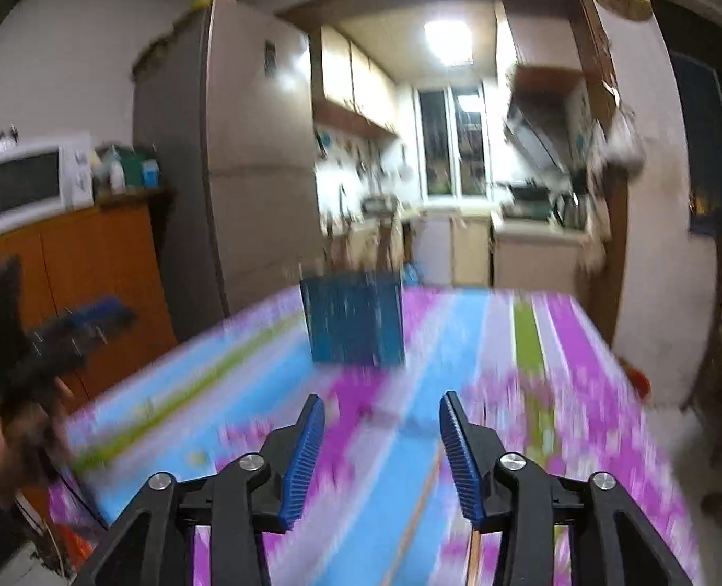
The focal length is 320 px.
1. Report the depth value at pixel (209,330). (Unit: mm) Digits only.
1050
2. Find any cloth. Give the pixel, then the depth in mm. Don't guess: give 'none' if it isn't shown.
(565,430), 265 millimetres
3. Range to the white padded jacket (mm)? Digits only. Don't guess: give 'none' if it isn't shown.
none
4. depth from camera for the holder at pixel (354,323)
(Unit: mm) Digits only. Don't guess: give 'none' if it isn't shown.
437
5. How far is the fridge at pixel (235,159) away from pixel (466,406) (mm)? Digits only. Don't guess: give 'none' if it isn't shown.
968
